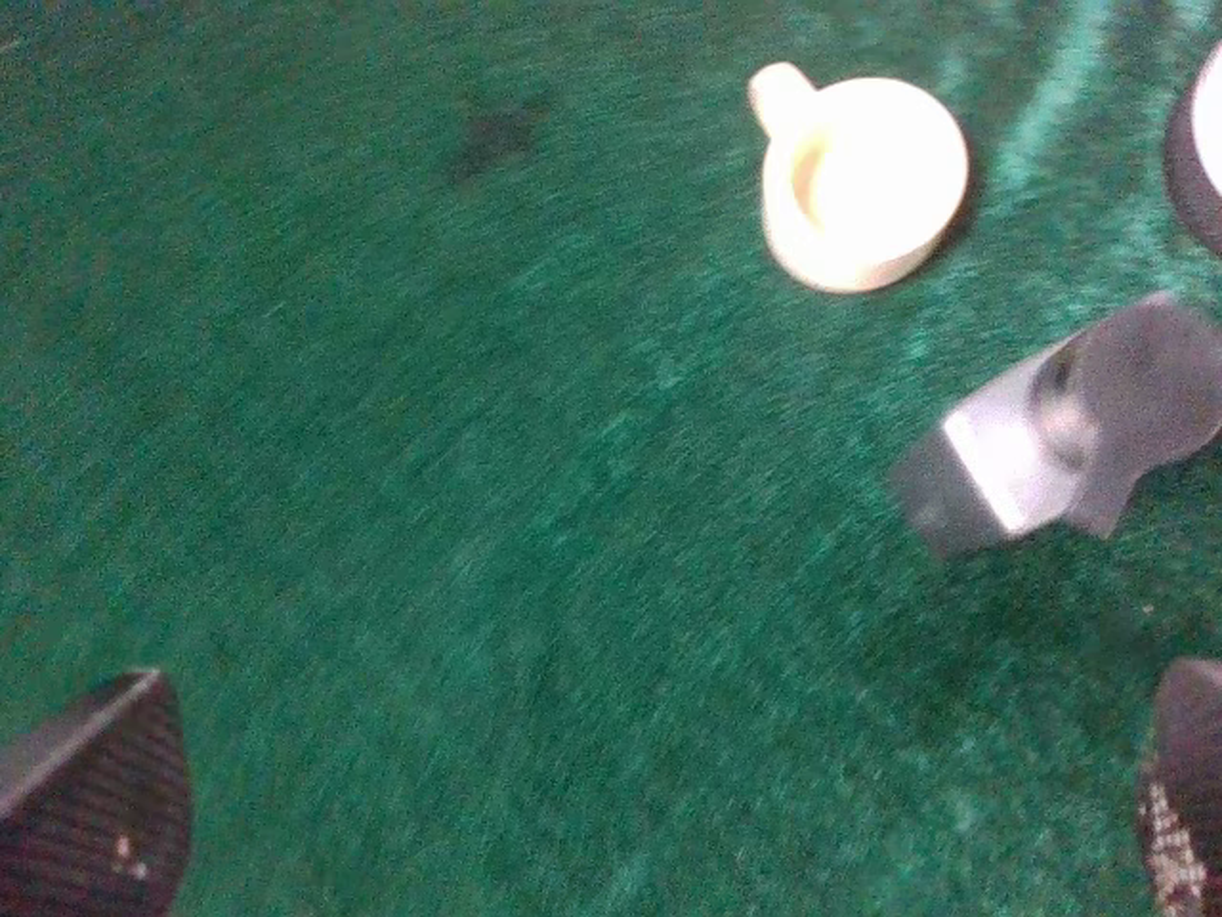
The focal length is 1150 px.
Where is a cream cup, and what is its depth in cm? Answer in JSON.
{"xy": [863, 178], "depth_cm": 37.6}
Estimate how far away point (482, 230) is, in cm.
39.4
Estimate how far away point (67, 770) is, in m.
0.088
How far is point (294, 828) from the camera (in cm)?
36.6
